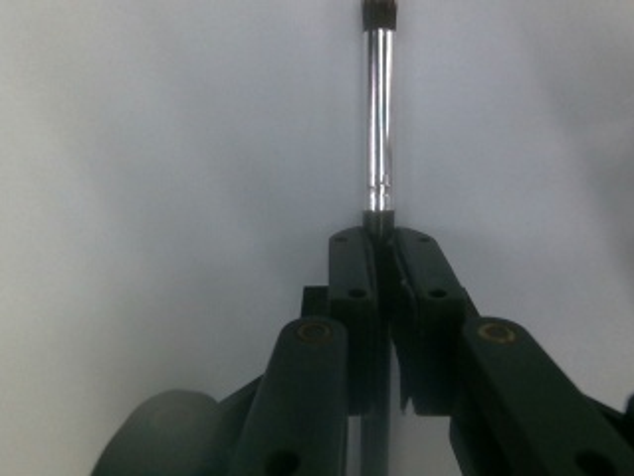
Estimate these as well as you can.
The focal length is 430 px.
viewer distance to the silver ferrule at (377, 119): 10 cm
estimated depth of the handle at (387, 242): 9 cm
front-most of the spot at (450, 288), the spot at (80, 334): the spot at (450, 288)
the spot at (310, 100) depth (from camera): 10 cm
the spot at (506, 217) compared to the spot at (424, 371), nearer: the spot at (424, 371)
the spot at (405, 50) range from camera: 10 cm
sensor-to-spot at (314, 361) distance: 6 cm
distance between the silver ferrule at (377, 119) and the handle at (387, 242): 3 cm
